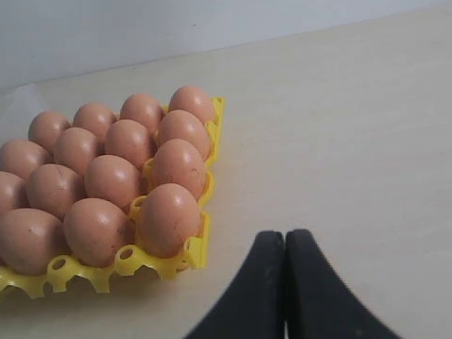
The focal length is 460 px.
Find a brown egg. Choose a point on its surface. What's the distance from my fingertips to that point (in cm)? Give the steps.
Where the fingertips would meet: pixel (283, 266), depth ≈ 12.0 cm
Brown egg: pixel (96, 227), depth ≈ 31.9 cm
Ahead = object depth - fingertip depth = 31.9 - 12.0 = 19.9 cm
Right of the fingertips ≈ -12.4 cm
Down from the fingertips ≈ 2.9 cm
Total distance = √(ahead² + right² + down²) = √(19.9² + (-12.4)² + 2.9²) = 23.6 cm
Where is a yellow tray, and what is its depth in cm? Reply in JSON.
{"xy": [130, 258], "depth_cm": 31.0}
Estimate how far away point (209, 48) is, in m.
0.694
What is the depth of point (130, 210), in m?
0.351
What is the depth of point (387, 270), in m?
0.318
